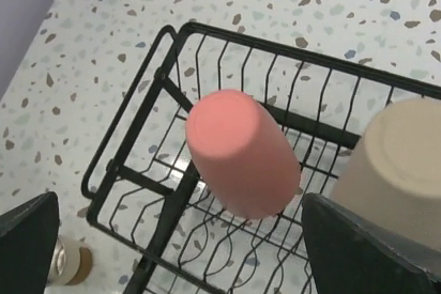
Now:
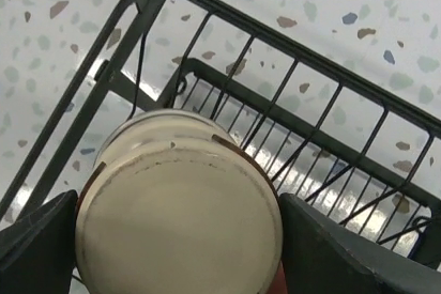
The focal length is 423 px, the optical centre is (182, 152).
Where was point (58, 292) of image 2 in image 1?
on the gripper
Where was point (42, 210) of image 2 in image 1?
on the gripper
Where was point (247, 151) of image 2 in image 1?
hidden
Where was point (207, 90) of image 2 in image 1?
hidden
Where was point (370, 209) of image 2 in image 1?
hidden
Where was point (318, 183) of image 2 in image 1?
hidden
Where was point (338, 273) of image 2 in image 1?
on the gripper
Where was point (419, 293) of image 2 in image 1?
on the gripper
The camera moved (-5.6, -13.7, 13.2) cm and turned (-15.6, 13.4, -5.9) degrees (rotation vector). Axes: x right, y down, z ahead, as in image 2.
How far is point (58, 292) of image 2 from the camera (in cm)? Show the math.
Same point in image 1: it moves with the camera, so can't triangulate
Depth ≈ 12.0 cm
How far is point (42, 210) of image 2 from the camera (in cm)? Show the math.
Same point in image 1: it moves with the camera, so can't triangulate
Depth ≈ 12.3 cm
